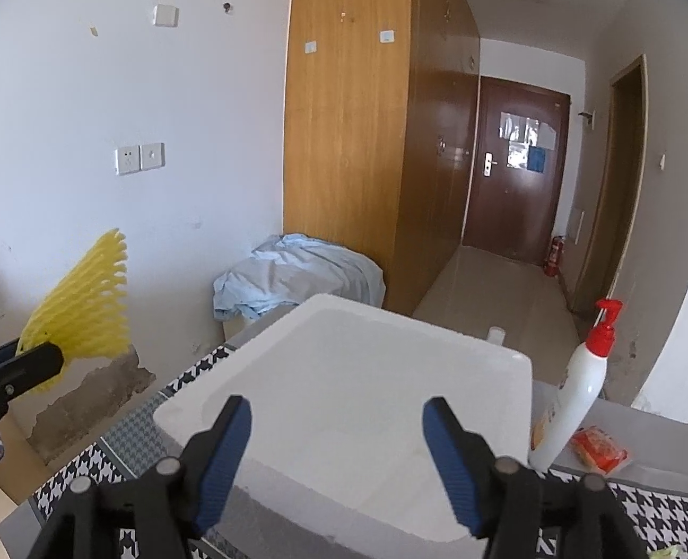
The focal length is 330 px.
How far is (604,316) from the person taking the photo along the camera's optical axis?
230 millimetres

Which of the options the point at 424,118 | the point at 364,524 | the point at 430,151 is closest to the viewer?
the point at 364,524

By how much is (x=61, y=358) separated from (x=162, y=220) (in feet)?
3.375

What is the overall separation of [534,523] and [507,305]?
259.9cm

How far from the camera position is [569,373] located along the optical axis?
251 mm

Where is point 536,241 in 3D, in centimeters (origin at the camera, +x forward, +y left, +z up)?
(321.5, -216.7, 49.1)

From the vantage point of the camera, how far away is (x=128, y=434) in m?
0.284

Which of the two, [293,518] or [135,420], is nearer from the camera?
[293,518]

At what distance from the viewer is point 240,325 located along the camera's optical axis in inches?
47.97

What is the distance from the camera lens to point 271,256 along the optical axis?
1.434 metres

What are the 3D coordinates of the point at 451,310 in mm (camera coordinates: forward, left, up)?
(2193, -753, -206)

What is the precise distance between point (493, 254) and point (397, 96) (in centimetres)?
277.6

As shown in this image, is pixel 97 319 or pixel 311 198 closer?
pixel 97 319

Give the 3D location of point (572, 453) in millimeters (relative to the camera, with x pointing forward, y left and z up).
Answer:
(281, -284, -200)

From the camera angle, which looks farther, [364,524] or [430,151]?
[430,151]

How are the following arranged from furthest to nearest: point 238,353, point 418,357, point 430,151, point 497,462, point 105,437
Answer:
point 430,151
point 105,437
point 418,357
point 238,353
point 497,462

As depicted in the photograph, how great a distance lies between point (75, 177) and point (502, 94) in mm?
3740

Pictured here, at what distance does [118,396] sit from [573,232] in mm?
3690

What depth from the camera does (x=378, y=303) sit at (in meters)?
1.402

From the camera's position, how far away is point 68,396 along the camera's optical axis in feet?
2.363

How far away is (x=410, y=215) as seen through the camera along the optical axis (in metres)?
1.512

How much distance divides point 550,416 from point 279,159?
1485mm

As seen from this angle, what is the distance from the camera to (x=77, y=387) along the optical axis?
75.7 cm
